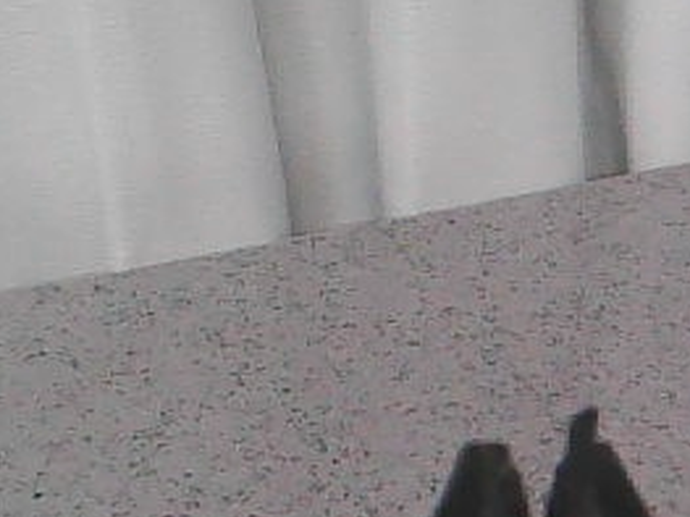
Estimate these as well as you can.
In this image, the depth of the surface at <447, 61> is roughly 516 mm.
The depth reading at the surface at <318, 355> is 477 mm.
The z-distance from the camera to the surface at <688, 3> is 525 mm.
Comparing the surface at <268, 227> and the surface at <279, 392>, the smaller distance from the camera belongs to the surface at <279, 392>.
